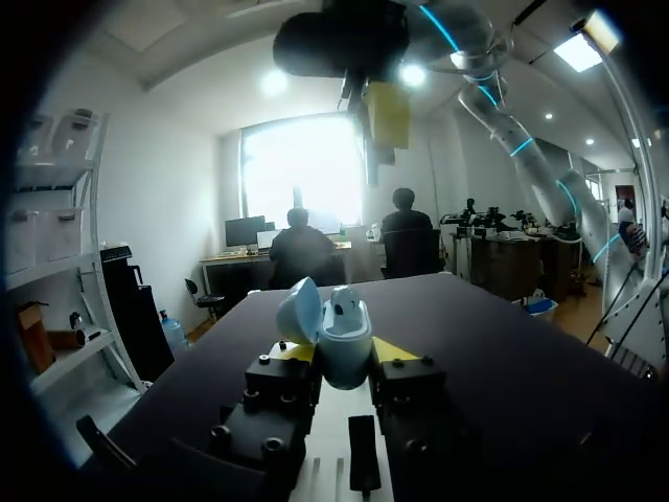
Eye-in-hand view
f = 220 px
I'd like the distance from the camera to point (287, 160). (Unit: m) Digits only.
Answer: 2.745
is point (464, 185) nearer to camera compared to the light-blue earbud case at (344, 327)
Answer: Nope
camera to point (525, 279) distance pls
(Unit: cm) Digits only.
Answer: 128.3
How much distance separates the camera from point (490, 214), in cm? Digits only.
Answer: 163.7
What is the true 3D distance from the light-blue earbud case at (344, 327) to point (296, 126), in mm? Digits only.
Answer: 3230
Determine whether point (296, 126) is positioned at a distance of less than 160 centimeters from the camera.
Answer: Nope
